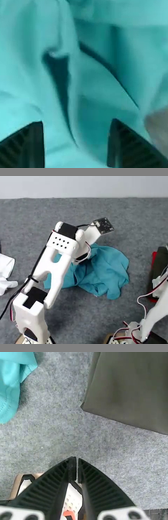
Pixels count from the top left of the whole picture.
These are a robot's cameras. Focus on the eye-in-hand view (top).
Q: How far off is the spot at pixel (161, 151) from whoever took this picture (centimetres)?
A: I'd estimate 22.5 centimetres.
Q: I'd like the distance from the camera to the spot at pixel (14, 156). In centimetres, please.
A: The camera is 10.9 centimetres from the spot at pixel (14, 156).
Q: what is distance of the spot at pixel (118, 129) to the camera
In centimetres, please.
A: Its depth is about 12.9 centimetres.
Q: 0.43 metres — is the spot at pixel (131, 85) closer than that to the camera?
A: yes
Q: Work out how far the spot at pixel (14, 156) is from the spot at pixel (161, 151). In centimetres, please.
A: I get 14.0 centimetres.
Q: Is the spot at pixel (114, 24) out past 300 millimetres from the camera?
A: no
